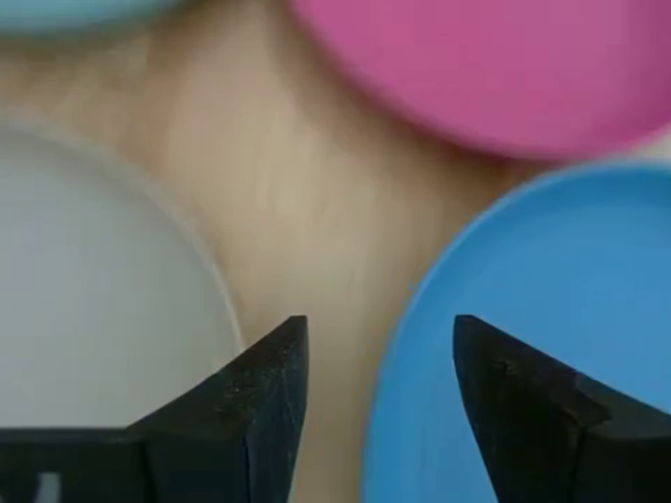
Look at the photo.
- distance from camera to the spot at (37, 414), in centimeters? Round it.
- 14 cm
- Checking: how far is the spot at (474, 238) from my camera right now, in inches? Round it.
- 6 in
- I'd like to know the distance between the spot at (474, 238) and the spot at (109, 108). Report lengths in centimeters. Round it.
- 13 cm
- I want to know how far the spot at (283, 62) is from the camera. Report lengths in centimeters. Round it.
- 17 cm
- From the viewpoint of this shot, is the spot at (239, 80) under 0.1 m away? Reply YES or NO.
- NO
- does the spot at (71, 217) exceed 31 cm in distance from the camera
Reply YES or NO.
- NO
